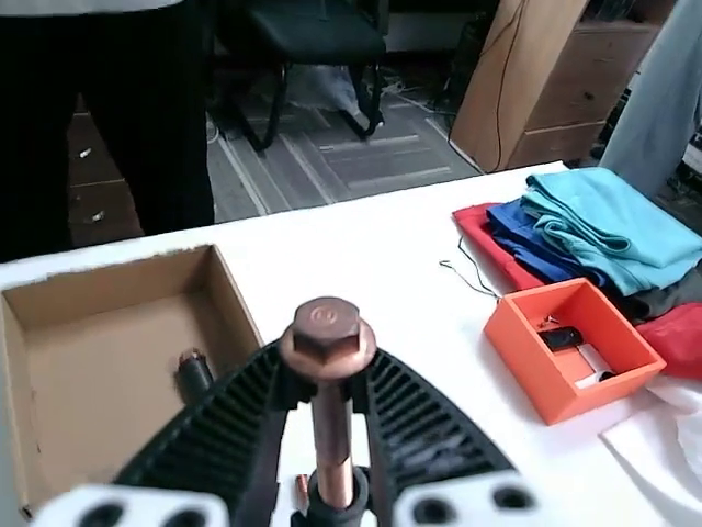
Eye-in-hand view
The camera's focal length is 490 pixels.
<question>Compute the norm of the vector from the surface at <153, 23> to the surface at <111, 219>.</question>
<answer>Approximately 697 millimeters</answer>
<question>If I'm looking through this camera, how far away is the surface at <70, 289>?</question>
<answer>Approximately 368 millimeters</answer>
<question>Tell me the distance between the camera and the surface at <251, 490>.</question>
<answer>Approximately 84 millimeters</answer>
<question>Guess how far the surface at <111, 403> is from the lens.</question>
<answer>Approximately 350 millimeters</answer>
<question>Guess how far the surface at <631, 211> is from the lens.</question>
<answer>Approximately 542 millimeters</answer>
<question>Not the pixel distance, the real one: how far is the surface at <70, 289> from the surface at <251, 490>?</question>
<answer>Approximately 344 millimeters</answer>
